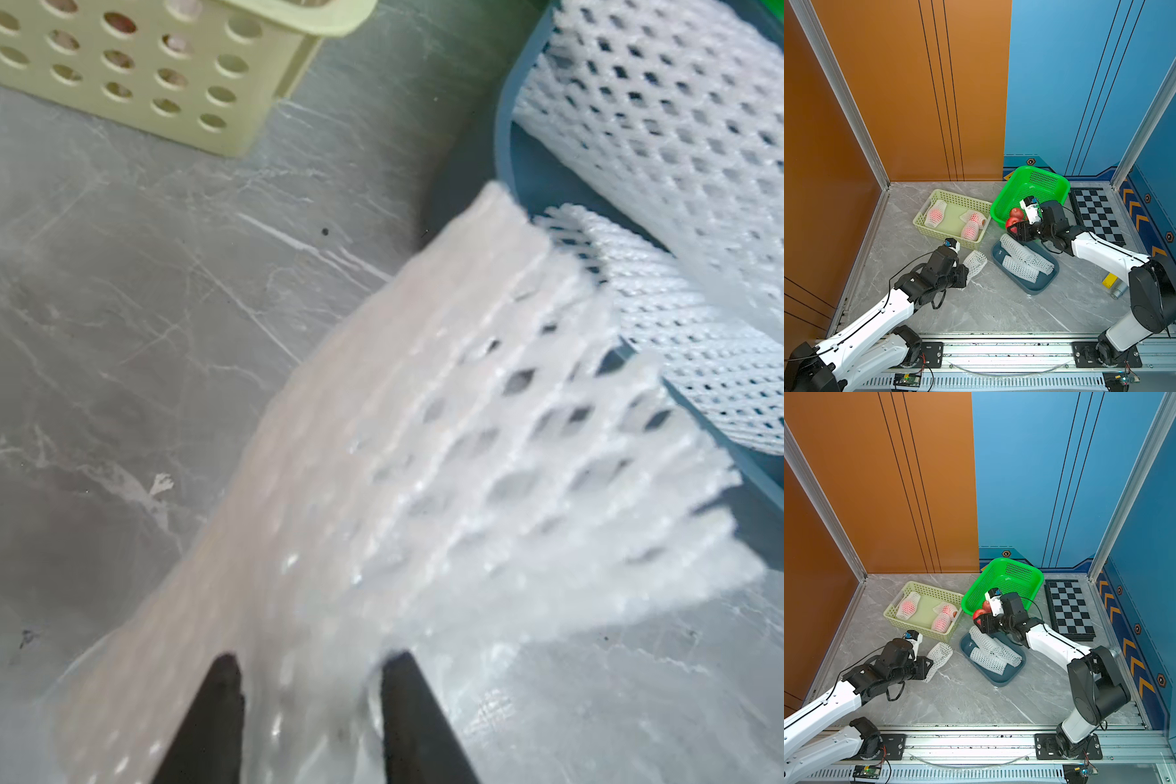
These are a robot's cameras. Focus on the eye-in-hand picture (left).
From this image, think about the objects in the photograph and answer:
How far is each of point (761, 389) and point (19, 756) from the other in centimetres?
28.4

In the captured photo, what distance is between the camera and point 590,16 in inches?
7.61

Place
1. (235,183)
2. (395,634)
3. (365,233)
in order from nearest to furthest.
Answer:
(395,634)
(235,183)
(365,233)

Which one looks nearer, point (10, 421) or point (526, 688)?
point (10, 421)

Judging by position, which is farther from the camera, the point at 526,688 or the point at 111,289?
the point at 526,688

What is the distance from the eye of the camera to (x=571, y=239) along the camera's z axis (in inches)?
9.31

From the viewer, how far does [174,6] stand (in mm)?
129

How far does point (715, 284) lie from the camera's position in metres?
0.24

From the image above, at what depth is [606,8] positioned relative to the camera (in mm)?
189

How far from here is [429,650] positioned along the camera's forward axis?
9.7 centimetres

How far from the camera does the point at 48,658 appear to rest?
6.44 inches

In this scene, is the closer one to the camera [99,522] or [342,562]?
[342,562]

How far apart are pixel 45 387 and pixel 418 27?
0.663 feet

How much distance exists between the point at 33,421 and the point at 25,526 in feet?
0.10

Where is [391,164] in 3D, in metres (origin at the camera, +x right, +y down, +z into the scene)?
(-0.002, -0.085, 0.235)

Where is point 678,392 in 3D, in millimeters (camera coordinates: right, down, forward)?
(101, -1, 233)

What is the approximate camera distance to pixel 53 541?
16.7cm

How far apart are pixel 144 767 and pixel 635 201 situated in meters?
0.22

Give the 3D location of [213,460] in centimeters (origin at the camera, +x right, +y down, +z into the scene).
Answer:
(-5.9, 2.0, 19.1)

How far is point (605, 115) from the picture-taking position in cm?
20.8

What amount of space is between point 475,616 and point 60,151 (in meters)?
0.18

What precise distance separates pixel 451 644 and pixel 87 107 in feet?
0.58

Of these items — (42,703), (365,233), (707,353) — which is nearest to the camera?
(42,703)
